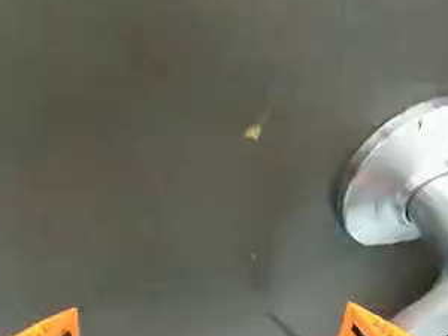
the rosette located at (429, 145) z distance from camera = 175 mm.
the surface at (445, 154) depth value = 176 mm.
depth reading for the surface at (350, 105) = 168 mm.
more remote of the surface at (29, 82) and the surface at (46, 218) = The surface at (46, 218).
